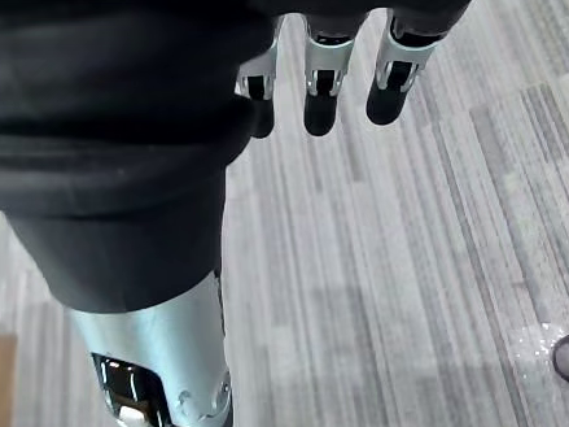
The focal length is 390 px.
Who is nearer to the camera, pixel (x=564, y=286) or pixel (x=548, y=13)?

Pixel (x=564, y=286)

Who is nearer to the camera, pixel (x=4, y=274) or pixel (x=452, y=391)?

Pixel (x=452, y=391)

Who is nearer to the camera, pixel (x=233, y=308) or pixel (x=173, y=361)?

Pixel (x=173, y=361)

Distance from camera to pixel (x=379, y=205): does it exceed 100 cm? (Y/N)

N

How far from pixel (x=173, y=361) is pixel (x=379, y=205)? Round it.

Approx. 62 cm

